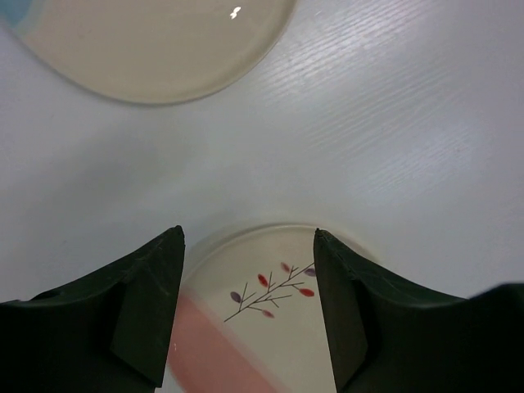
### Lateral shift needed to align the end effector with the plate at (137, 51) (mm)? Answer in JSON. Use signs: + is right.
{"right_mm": -77}

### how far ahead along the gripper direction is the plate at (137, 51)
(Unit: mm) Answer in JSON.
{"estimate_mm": 130}

